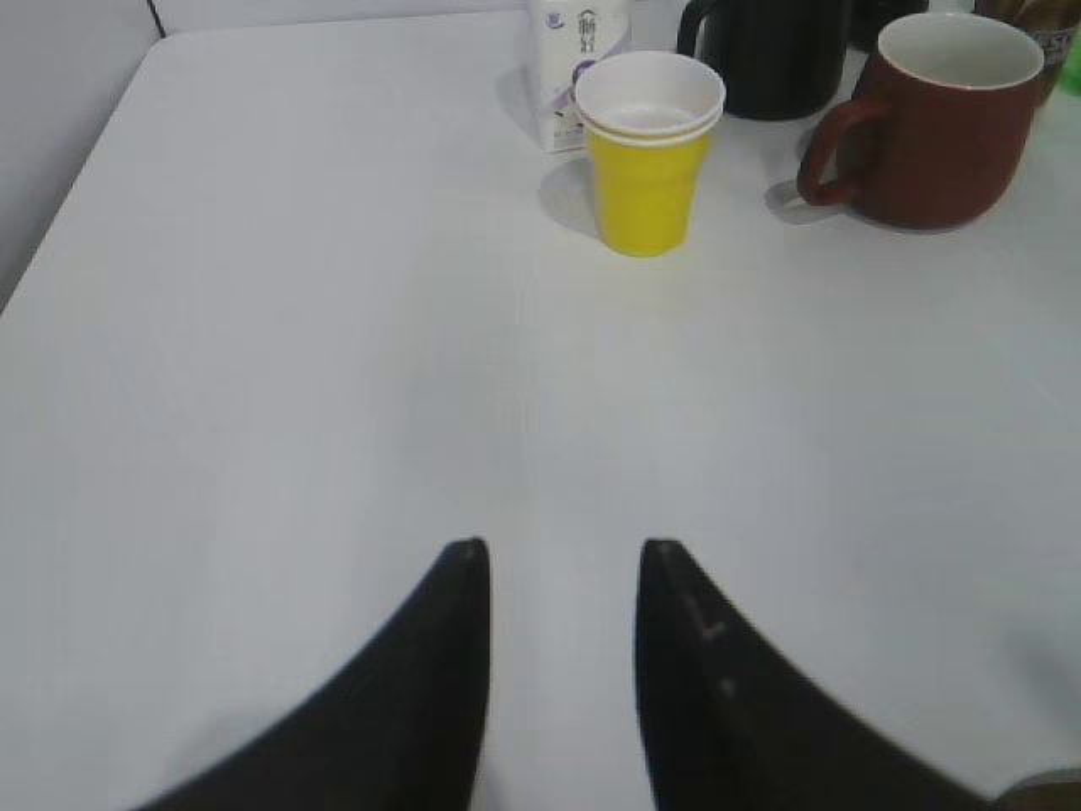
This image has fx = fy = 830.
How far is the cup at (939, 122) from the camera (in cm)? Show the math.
Physical size ≈ 8.7 cm
Edge pixels: (853, 96), (1023, 148)
Apparent size = √((1023 - 853)² + (148 - 96)²) = 178 px
Distance = focal length × physical size / apparent size = 830 × 8.7 / 178 = 40.6 cm
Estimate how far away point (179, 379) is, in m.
0.396
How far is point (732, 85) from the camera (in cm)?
51.6
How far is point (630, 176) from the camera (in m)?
0.399
